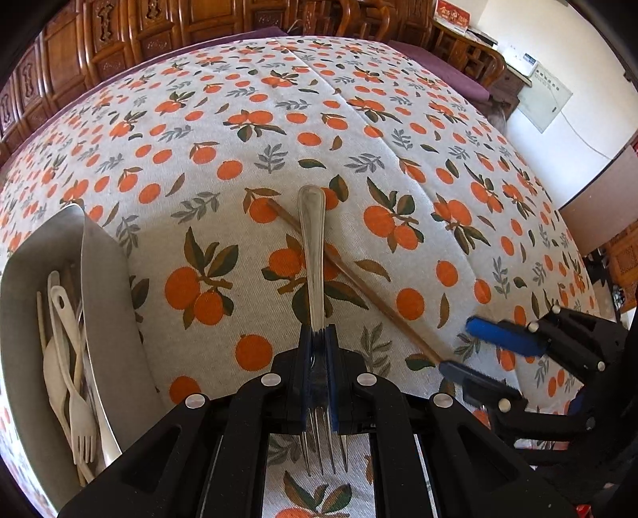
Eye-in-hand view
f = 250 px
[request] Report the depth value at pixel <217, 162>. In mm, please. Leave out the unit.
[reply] 173
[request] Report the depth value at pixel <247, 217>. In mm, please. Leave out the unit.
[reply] 157
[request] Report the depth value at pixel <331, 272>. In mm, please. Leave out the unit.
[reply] 150
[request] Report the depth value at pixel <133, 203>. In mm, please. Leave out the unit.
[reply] 150
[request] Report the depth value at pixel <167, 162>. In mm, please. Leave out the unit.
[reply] 168
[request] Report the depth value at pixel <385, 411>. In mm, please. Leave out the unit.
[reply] 64
